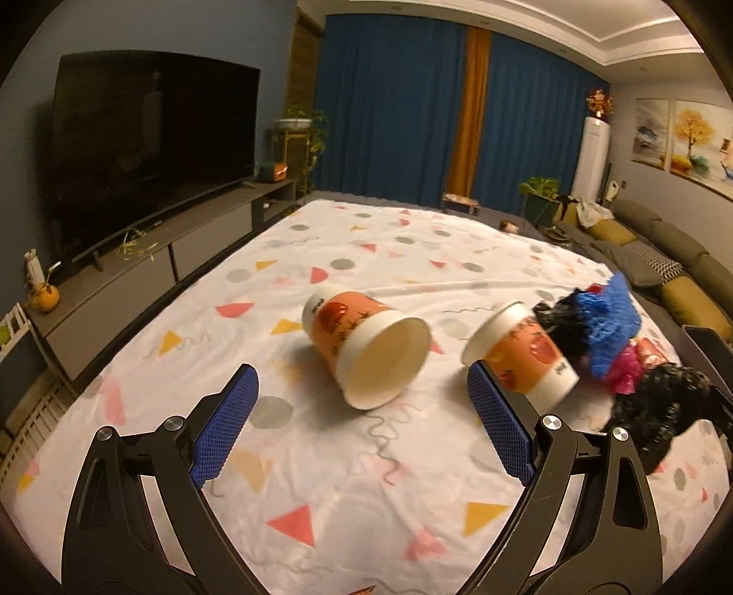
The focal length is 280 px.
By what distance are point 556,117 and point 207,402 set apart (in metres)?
3.759

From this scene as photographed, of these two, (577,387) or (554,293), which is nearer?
(577,387)

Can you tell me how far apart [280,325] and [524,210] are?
1.418 meters

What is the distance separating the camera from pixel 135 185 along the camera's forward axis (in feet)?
2.847

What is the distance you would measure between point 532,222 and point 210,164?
1791mm

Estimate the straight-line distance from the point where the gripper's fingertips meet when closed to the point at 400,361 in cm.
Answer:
6.0

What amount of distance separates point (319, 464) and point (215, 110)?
5.700ft

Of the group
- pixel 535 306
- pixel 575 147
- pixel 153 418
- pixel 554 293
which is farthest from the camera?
pixel 575 147

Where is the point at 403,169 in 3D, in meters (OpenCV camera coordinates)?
(0.461, -1.399, 2.967)

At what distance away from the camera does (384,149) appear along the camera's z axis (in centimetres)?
289.0

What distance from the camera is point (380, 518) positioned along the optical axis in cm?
11.7

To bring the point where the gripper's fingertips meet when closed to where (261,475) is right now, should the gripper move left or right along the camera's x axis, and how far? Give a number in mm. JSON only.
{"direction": "left", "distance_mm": 59}

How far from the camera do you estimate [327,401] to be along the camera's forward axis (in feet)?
0.609

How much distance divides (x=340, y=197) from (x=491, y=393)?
3.235 metres

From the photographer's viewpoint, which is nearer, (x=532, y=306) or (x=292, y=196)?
(x=532, y=306)

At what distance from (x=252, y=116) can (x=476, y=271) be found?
72.57 inches

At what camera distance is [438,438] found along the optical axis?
16.6 cm

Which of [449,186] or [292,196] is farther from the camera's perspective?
[449,186]

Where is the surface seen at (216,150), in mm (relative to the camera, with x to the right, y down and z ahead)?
(-866, -833, 1326)

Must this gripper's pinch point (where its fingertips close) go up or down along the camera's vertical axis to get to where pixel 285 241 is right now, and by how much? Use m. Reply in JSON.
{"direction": "up", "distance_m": 0.110}

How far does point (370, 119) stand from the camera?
2735 mm

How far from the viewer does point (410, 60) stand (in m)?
2.284

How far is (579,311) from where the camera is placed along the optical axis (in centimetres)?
17.5

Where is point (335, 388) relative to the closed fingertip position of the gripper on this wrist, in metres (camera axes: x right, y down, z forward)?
(-0.020, 0.036, 0.065)

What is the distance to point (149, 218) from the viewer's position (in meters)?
1.006

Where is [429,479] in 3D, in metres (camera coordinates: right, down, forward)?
(0.041, 0.115, 0.140)

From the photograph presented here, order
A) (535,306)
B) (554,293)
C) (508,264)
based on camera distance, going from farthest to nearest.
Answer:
(508,264), (554,293), (535,306)
